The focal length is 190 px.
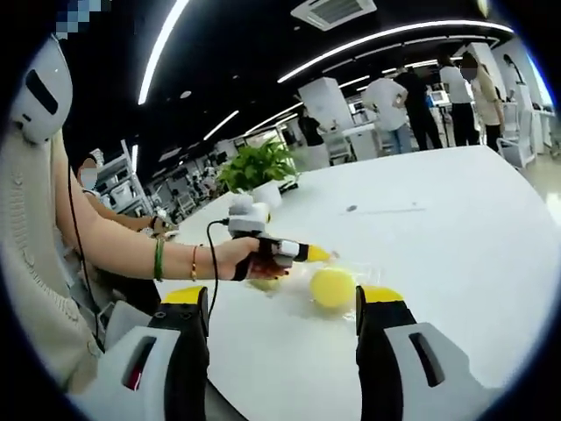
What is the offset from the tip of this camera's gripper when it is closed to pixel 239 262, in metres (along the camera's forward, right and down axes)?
(0.162, -0.080, 0.035)

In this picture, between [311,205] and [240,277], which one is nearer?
[240,277]

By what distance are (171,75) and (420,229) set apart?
3432 millimetres

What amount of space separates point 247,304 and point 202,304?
33.4 centimetres

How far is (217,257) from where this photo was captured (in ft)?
0.899

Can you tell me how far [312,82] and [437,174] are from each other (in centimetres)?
519.2

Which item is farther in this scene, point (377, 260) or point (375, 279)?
point (377, 260)

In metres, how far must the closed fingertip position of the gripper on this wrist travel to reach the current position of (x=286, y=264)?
0.184

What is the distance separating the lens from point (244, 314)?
0.348 metres

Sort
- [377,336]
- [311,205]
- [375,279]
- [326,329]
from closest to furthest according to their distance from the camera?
[377,336] → [326,329] → [375,279] → [311,205]

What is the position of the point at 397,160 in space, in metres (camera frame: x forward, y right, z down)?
(0.803, 0.602, -0.243)

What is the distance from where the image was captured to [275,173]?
840 mm

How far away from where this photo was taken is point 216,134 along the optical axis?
5.084m

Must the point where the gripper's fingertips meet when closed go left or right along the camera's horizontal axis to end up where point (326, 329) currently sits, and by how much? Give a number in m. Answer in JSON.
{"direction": "right", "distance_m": 0.062}

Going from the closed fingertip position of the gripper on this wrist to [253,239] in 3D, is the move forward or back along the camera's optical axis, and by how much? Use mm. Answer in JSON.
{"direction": "forward", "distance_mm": 170}

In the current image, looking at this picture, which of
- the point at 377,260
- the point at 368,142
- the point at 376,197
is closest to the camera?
the point at 377,260

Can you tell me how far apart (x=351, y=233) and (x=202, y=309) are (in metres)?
0.444

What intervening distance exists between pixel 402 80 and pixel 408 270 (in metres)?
2.669

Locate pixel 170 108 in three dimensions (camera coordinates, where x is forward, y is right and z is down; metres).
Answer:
(2.899, -2.281, -2.045)

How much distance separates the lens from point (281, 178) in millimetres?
857

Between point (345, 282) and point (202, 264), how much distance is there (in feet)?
0.771

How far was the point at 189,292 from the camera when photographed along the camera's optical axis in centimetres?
9.4

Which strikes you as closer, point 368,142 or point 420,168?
point 420,168

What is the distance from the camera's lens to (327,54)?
290.3 cm

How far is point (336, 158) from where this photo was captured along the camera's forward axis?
3600 mm

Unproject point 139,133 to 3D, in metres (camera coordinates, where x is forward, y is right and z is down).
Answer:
(2.974, -3.149, -1.647)

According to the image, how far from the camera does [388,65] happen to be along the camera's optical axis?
149.39 inches
